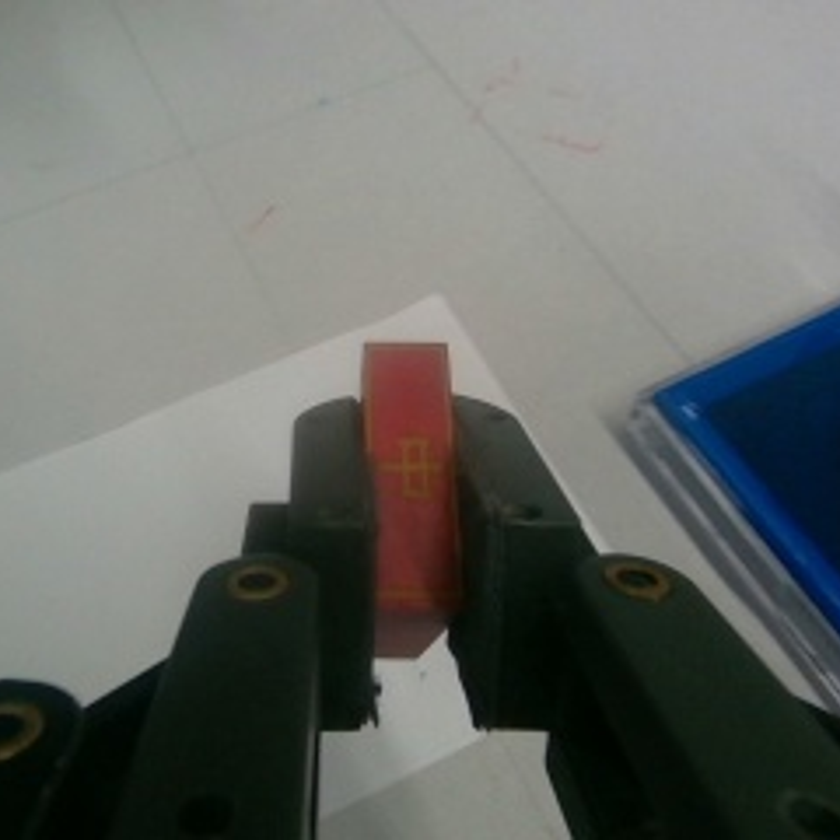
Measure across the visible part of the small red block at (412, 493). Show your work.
Real size: about 3.9 cm
Endpoints: (403, 345), (422, 653)
Size in the image = sqrt((422 - 403)^2 + (653 - 345)^2) = 309 px
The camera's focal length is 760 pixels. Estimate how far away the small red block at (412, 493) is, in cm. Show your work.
Distance from the camera = focal length * real size / size in the image = 760 * 3.9 / 309 = 9.6 cm
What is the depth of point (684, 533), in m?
0.177
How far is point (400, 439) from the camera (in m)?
0.093
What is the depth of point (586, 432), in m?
0.192
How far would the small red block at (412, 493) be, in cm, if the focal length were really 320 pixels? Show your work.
Distance from the camera = focal length * real size / size in the image = 320 * 3.9 / 309 = 4.0 cm
